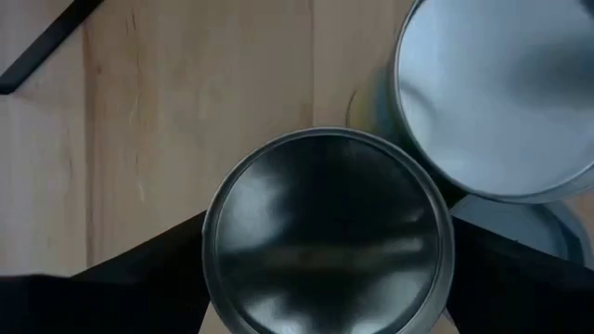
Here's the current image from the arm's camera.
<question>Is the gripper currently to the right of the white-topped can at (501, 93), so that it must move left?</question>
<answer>no</answer>
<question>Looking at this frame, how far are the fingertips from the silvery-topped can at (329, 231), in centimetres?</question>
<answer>around 3.1 centimetres</answer>
